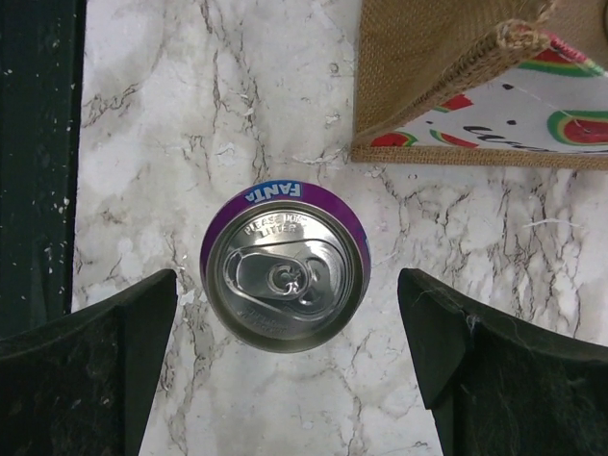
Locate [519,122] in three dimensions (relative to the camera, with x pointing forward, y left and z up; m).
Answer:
(0.132, -0.076, 0.037)

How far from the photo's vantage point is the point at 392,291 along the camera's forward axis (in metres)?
0.253

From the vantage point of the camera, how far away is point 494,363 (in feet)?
0.251

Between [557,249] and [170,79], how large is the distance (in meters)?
0.275

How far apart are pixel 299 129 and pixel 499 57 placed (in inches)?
6.11

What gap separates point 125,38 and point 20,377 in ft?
0.703

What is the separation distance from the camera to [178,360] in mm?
251

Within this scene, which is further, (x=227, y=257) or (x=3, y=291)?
(x=3, y=291)

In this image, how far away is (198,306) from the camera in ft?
0.810

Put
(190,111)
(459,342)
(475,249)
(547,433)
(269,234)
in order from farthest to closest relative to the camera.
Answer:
(475,249) > (190,111) > (269,234) > (459,342) > (547,433)

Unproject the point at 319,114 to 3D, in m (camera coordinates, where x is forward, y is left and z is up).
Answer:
(0.233, -0.010, 0.070)

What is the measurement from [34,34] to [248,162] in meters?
0.142

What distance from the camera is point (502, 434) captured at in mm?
75

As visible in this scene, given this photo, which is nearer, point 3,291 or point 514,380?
point 514,380

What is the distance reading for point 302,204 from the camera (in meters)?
0.128

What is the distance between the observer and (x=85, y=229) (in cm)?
23.5

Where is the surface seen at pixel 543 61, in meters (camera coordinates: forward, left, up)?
(0.091, -0.058, 0.041)

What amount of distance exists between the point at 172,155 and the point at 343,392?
7.68 inches

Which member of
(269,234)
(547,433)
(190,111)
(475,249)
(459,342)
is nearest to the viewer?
(547,433)

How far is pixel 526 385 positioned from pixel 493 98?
88 mm

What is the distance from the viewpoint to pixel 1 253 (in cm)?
23.4

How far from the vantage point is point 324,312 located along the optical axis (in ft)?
0.432

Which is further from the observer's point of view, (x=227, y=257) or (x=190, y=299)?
(x=190, y=299)
